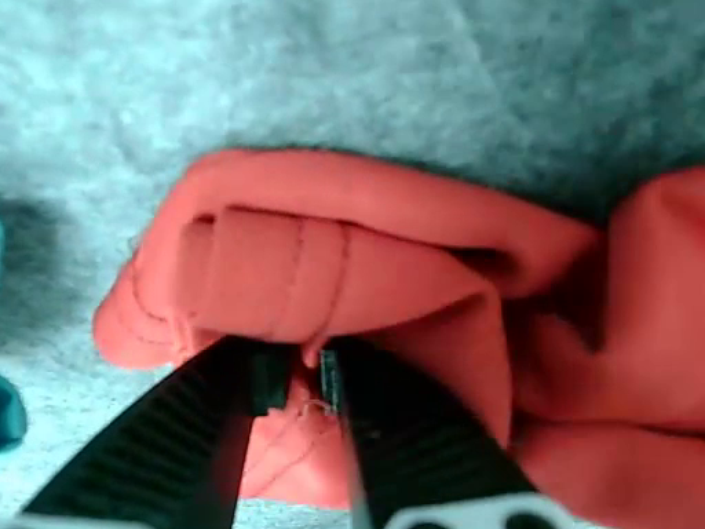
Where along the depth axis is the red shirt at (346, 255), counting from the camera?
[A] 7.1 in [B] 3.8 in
B

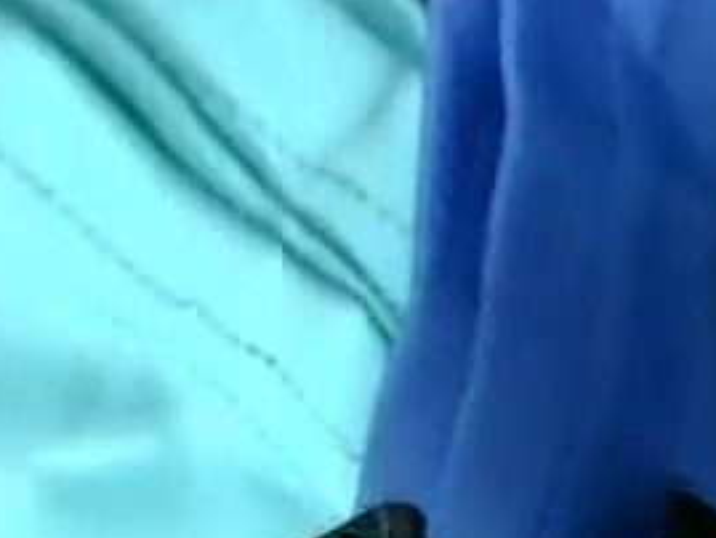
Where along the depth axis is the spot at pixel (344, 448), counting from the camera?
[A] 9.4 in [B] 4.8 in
B

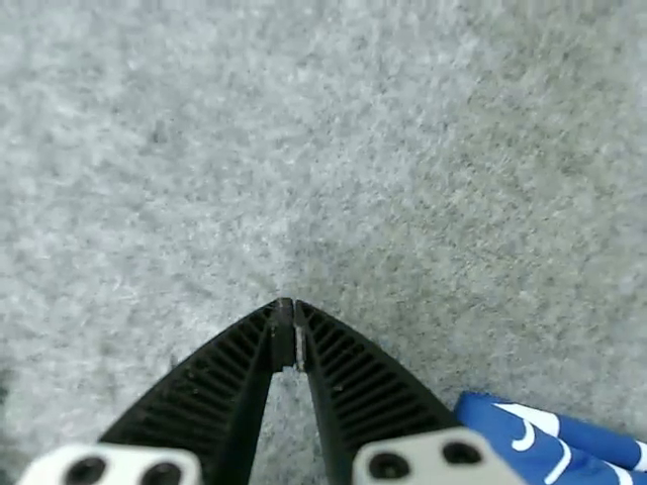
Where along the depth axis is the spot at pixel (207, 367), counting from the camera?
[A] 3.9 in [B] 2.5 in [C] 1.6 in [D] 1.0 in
A

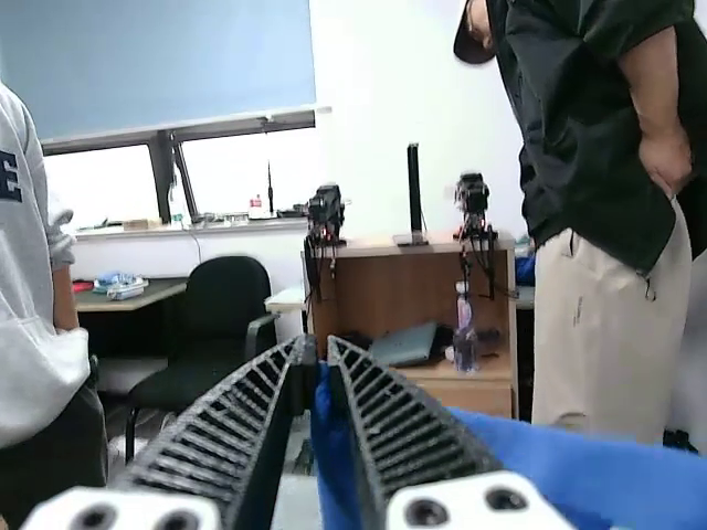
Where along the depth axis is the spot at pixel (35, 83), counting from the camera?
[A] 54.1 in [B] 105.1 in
B

